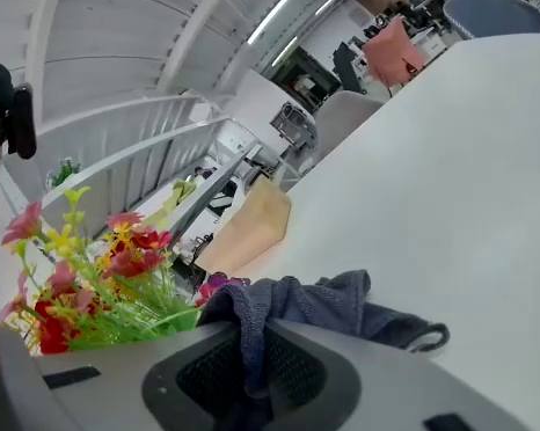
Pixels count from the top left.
Prompt: Check: the surface at [124, 112] nearer than 48 cm to camera? True or false?
Response: False.

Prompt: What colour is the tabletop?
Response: White

Prompt: Distance of the dark cloth at [315, 299] from the lens in centimetres? A rough figure will do.
Response: 11

Prompt: Kindly provide the distance between the surface at [277, 176] and the surface at [172, 99]. (in centimetres) A rough figure will do.
Response: 130

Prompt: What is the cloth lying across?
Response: The cloth is draped over the gripper and lies partly on the table.

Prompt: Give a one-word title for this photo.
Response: Workspace

Prompt: What's the 3D distance the surface at [124, 112] to the dark cloth at [315, 299] in centimetres? A rough figure will do.
Response: 158

